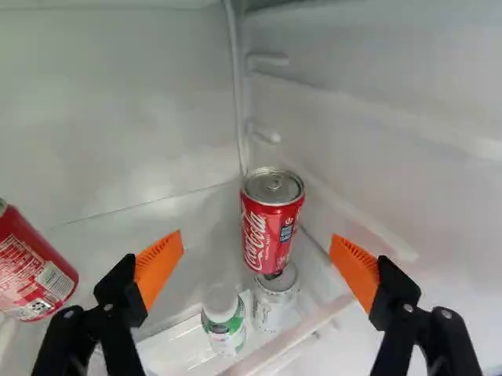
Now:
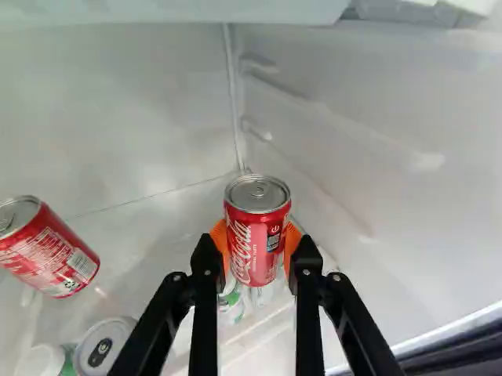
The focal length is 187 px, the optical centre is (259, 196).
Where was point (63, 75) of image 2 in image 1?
[52, 67]
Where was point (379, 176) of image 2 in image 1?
[421, 174]
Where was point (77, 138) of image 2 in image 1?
[64, 137]
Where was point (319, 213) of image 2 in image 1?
[337, 223]
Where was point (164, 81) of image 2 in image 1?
[163, 79]
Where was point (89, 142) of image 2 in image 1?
[77, 142]
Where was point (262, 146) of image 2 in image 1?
[268, 150]
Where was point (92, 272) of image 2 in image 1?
[67, 292]
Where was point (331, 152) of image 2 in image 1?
[354, 149]
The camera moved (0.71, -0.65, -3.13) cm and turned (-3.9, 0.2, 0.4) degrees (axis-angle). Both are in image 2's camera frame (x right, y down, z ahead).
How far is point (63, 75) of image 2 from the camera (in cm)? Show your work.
Same point in image 1: (52, 67)
Lens distortion: too large to triangulate
Depth: about 20.8 cm
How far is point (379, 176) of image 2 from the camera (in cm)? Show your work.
Same point in image 1: (421, 174)
Lens distortion: small
Without the rotation = (421, 174) rotated by (3.9, -0.2, -0.4) degrees = (421, 160)
Disparity in x = 421 - 379 = 42 px
Pixels from centre = 421 - 259 = 162 px
Depth = (focal length * move right - pixels from centre * move ahead) / disparity = (187 * 0.71 - 162 * (-3.13)) / 42 = (132.77 - (-507.06)) / 42 = 639.83 / 42 = 15.2 cm
